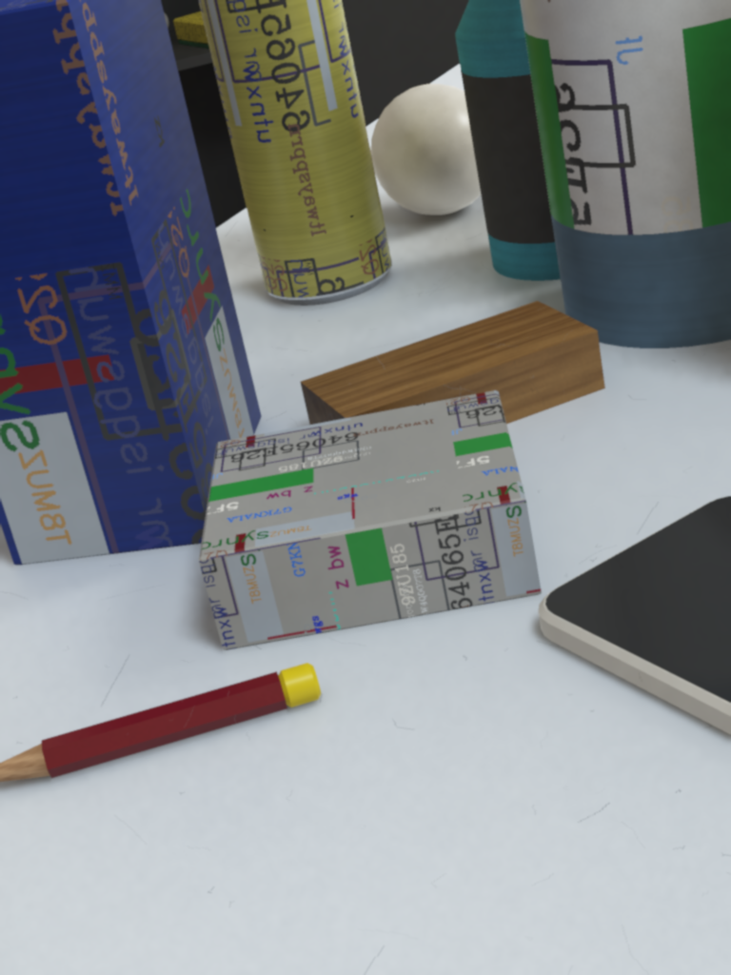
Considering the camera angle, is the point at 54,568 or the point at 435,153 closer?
the point at 54,568

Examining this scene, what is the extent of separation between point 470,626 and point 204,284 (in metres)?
0.15

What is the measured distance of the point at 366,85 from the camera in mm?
2117

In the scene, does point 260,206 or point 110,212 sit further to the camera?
point 260,206

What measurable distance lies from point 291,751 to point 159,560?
0.11 metres

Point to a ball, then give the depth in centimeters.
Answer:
(426, 150), 66.9 centimeters

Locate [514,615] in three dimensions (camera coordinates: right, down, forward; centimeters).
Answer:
(3.7, 3.2, 39.2)

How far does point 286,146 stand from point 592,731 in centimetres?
32.2

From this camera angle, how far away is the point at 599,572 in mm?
386

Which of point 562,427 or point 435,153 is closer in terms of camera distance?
point 562,427

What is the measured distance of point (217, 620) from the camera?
398 millimetres

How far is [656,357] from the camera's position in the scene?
517 mm

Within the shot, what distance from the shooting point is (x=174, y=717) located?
36.6cm

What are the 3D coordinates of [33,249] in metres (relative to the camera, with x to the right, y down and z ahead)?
(-0.089, -0.064, 0.422)

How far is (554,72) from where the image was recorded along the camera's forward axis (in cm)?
50.1

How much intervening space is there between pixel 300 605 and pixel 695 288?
192 millimetres

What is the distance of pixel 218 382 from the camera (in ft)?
1.59

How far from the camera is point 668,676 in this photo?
343 millimetres
